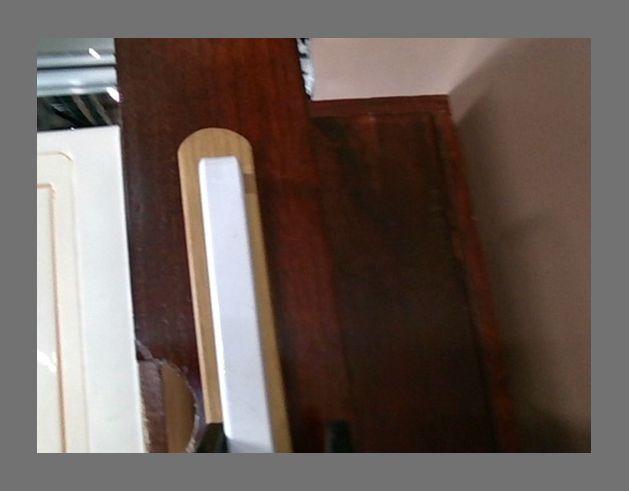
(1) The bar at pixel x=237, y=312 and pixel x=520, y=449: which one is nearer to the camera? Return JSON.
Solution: {"value": "bar at pixel x=237, y=312"}
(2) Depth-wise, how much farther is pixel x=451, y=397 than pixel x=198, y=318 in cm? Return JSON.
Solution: {"value_cm": 10.9}
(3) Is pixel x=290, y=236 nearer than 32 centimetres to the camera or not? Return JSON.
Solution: {"value": true}
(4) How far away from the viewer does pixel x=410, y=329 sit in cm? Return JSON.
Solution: {"value_cm": 27.7}
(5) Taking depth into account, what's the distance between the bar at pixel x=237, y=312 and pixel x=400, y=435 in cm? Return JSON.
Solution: {"value_cm": 16.4}
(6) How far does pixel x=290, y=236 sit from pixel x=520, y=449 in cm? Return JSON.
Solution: {"value_cm": 19.3}
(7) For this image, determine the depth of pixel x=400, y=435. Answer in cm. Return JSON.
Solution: {"value_cm": 26.3}
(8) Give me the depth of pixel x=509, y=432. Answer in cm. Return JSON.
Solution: {"value_cm": 26.9}
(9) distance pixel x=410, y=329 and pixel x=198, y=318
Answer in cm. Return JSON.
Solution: {"value_cm": 15.1}
